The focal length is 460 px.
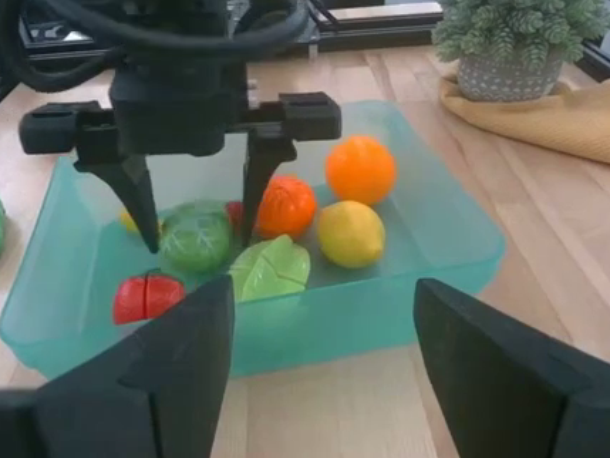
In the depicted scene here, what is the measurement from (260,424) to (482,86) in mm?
369

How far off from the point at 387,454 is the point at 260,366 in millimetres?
78

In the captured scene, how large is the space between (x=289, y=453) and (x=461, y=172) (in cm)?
28.0

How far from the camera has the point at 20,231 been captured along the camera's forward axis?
0.37 meters

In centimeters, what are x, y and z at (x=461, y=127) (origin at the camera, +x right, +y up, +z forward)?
(15.5, 10.1, 46.3)

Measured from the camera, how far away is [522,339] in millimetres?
74

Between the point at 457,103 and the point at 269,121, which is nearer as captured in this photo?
the point at 269,121

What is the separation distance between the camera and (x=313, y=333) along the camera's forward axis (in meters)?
0.24

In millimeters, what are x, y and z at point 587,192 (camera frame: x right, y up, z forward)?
(227, 29, 376)

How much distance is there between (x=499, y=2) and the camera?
397 millimetres

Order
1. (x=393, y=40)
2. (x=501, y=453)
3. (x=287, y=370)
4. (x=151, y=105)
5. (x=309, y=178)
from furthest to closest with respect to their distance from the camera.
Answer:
(x=393, y=40), (x=309, y=178), (x=287, y=370), (x=151, y=105), (x=501, y=453)

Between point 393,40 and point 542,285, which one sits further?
point 393,40

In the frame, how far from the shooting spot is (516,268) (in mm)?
318

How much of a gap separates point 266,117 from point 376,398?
17.1 centimetres

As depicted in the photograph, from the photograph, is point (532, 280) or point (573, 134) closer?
point (532, 280)

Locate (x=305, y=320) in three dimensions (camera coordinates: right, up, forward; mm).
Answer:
(0, -45, 229)

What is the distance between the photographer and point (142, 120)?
20.5 cm

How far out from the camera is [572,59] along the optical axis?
1.312 ft

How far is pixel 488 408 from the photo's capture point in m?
0.08

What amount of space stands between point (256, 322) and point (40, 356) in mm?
99

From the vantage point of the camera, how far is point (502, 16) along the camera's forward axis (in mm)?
401

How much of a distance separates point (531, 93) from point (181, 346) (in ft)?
1.49

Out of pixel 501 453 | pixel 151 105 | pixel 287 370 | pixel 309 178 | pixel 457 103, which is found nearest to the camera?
pixel 501 453
